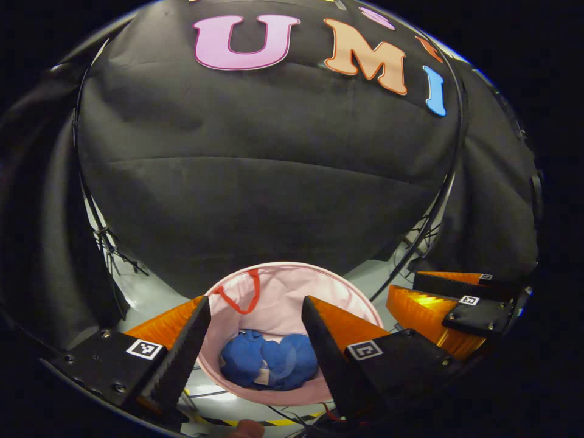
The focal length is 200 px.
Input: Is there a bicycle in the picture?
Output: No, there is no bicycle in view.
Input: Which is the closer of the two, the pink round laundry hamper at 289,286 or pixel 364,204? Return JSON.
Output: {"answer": "pink round laundry hamper at 289,286"}
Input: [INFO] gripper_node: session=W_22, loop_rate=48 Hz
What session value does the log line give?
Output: W_22
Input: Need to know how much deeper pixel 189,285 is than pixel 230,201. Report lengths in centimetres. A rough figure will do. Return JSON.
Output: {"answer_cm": 17}
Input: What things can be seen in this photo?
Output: Pink hamper, blue cloth, orange-and-black gripper fingers, black backdrop, colourful letters
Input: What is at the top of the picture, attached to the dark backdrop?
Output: They are large colourful letters.
